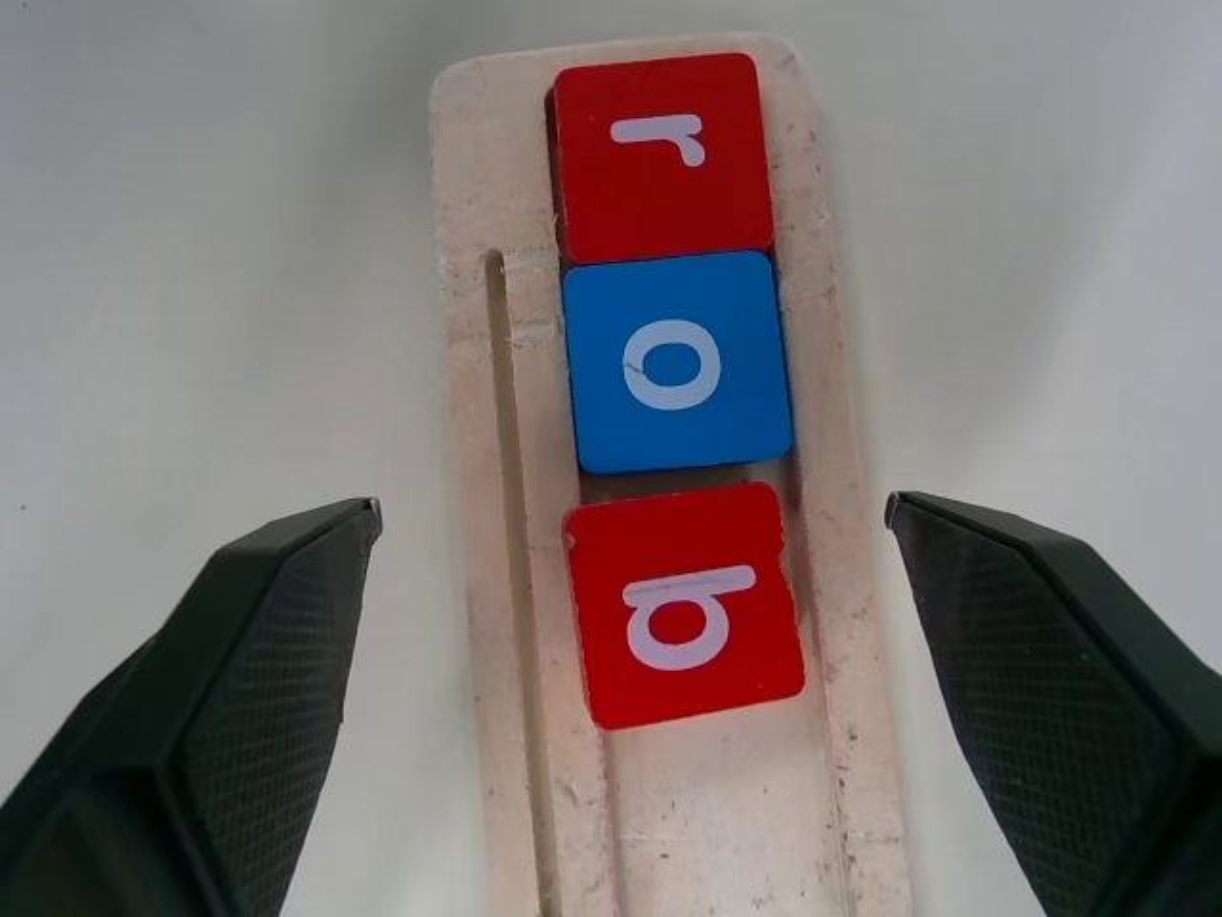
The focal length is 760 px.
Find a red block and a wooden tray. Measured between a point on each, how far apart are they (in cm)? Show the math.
Red block: pixel (680, 591), depth ≈ 11.3 cm
Wooden tray: pixel (760, 810), depth ≈ 12.2 cm
Offset across the image ≈ 4.0 cm
Depth offset = 12.2 − 11.3 = 0.9 cm
Distance = √(offset across the image² + depth offset²) = √(4.0² + 0.9²) = 4.1 cm
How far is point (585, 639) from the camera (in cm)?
11.3
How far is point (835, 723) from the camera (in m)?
0.119
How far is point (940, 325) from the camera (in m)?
0.130
